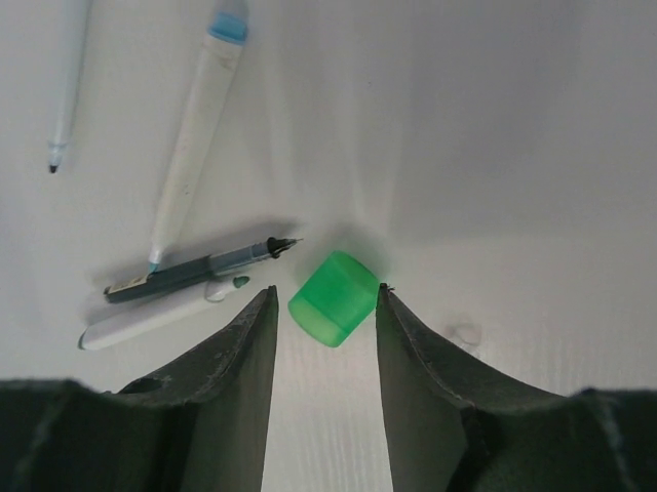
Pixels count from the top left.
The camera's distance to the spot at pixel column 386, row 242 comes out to 6in.
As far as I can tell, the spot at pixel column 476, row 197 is 6in from the camera.
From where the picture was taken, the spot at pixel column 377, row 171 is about 6in away.
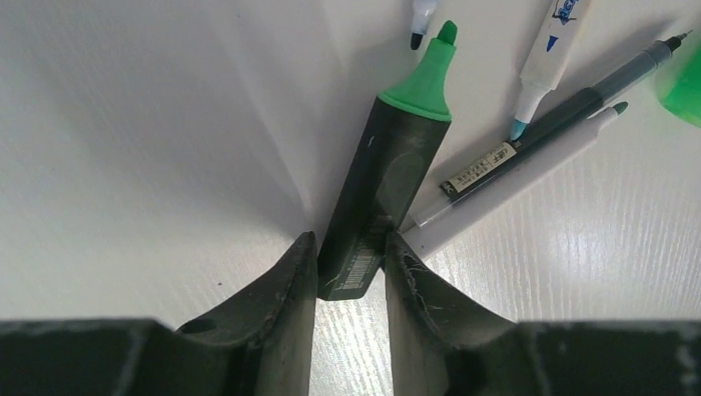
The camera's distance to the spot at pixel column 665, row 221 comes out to 8in.
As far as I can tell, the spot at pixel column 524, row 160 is 6in from the camera.
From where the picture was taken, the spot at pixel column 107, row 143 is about 5in away.
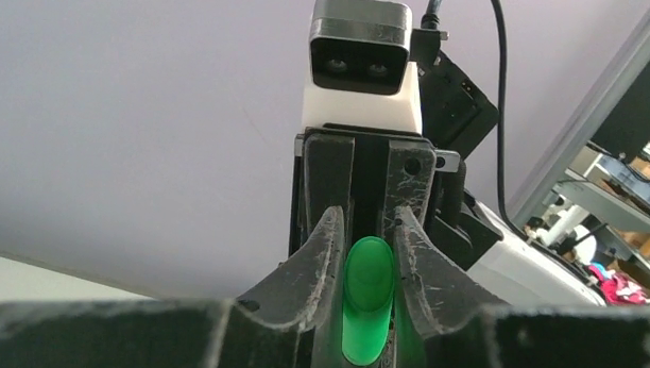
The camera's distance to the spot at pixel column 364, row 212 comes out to 8in.
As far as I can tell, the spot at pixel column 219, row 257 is 30in from the camera.
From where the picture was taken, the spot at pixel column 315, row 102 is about 9in away.
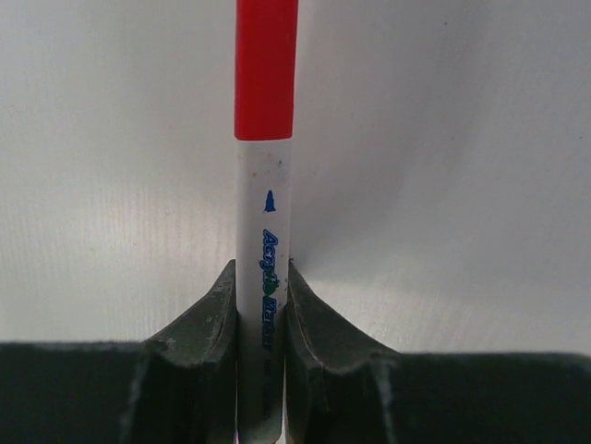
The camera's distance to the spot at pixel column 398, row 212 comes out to 5in.
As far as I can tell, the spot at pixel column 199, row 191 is 6in from the camera.
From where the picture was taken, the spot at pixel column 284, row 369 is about 4in away.
